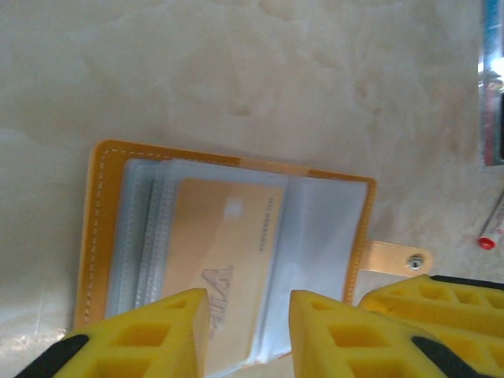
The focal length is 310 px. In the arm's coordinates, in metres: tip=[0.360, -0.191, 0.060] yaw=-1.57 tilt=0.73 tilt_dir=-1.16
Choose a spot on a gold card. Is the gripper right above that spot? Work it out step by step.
Gold card: at (223, 235)
Going straight down, the gripper lands at: (196, 269)
Error right in the picture ≈ 0.013 m
Error up in the picture ≈ 0.012 m
Picture right, in the arm's axes = (cos(yaw), sin(yaw)) = (cos(-1.57), sin(-1.57)) = (0.001, -1.000)
Picture up, in the arm's axes = (-sin(yaw), cos(yaw)) = (1.000, 0.001)
Move = error right * picture right + error up * picture up = 0.013 * (0.001, -1.000) + 0.012 * (1.000, 0.001) = (0.012, -0.013) m
Target = tip + move = (0.360, -0.191) + (0.012, -0.013) = (0.372, -0.204) m
Distance to move = sqrt(0.012^2 + (-0.013)^2) = 0.018 m
Lined up (within 0.02 m)? 0.018 < 0.02, so yes
